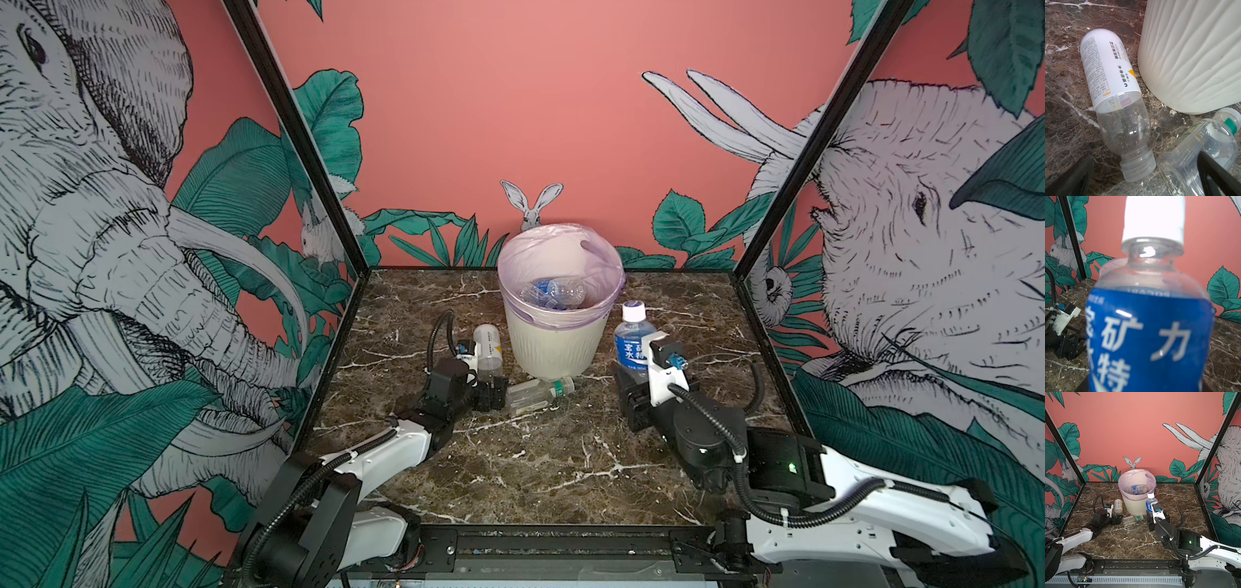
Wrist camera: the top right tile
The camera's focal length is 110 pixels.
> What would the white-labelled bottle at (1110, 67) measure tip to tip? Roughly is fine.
182mm
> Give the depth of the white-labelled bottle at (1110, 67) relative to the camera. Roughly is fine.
134mm
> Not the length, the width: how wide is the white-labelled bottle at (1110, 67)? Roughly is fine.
59mm
